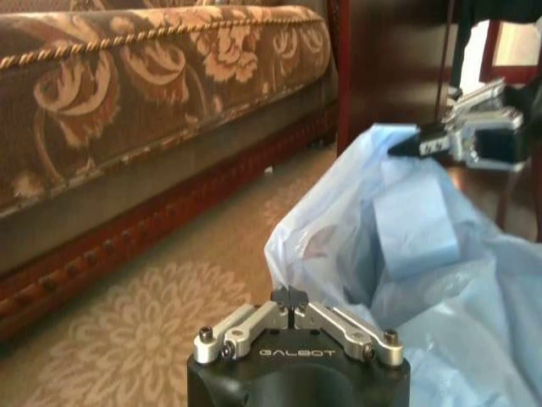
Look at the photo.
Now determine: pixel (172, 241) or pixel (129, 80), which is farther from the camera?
pixel (172, 241)

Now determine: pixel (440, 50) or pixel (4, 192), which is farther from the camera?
pixel (440, 50)

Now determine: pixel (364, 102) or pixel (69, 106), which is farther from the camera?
pixel (364, 102)

